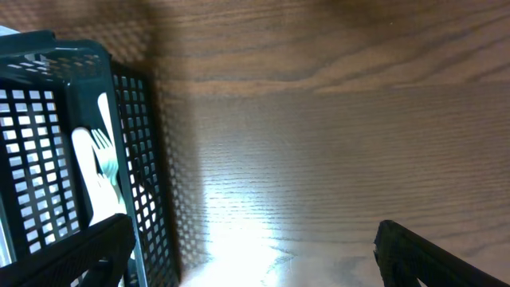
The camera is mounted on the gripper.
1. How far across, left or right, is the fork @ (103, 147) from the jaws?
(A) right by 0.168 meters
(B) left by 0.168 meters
B
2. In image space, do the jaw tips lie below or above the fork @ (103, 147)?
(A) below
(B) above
A
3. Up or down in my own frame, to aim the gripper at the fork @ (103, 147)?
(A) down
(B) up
A
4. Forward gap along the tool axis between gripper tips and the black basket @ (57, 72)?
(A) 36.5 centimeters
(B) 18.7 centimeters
B
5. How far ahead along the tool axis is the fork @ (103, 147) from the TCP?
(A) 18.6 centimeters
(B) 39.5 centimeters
A
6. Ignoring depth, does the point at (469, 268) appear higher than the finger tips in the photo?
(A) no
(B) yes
A
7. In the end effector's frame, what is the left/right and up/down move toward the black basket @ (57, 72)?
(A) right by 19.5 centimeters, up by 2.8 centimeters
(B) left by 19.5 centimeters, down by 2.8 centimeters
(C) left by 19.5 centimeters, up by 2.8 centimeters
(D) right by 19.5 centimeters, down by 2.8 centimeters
C
